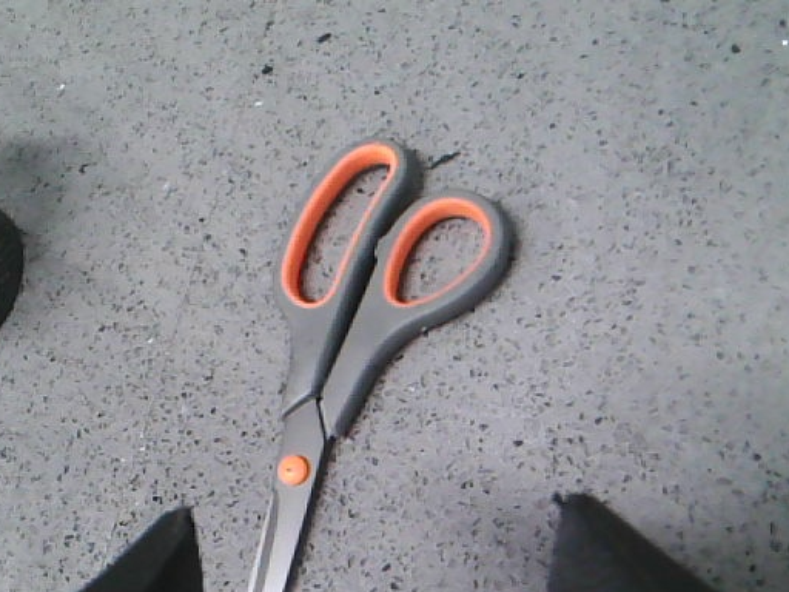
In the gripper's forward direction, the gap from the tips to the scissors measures 142 mm.
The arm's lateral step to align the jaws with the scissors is 9 mm to the left.
